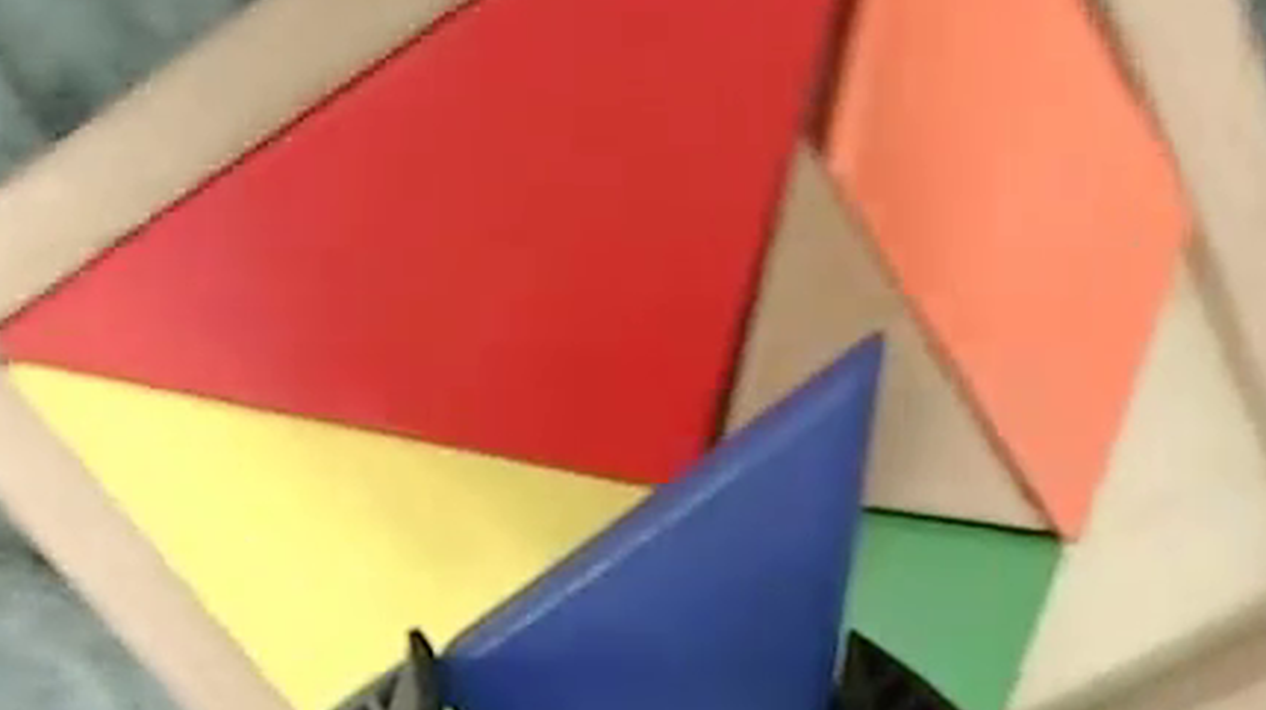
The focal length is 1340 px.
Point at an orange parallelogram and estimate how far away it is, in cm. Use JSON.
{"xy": [1005, 151], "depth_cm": 10.9}
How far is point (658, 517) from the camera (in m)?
0.110
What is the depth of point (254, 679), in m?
0.130
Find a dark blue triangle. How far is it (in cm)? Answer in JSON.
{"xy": [681, 679], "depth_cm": 11.5}
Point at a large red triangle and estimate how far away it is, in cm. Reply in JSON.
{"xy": [507, 178], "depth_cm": 10.9}
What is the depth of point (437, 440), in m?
0.120
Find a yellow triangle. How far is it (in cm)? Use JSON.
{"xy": [301, 534], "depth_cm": 12.4}
